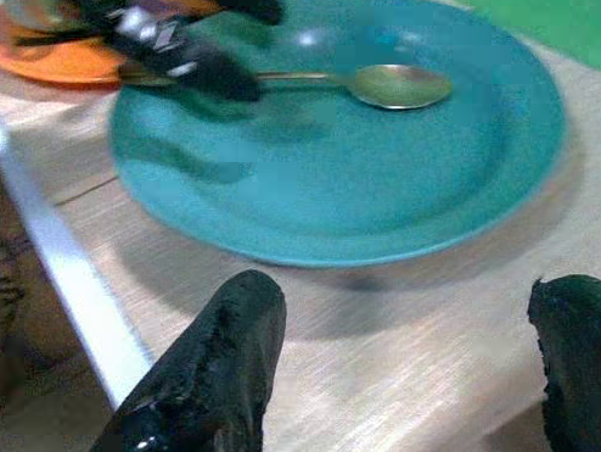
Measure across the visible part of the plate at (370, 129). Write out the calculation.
True size ≈ 22.2 cm
Endpoints: (112, 129), (563, 129)
Size in pixels = 563 − 112 = 451 px
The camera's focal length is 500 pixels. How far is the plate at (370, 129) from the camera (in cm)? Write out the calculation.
Distance from the camera = focal length × true size ÷ size in pixels = 500 × 22.2 ÷ 451 = 24.6 cm
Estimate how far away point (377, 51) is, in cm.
30.7
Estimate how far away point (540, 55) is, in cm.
33.4
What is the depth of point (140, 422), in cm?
6.0
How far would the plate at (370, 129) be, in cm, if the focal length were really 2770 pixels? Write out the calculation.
Distance from the camera = focal length × true size ÷ size in pixels = 2770 × 22.2 ÷ 451 = 136.4 cm
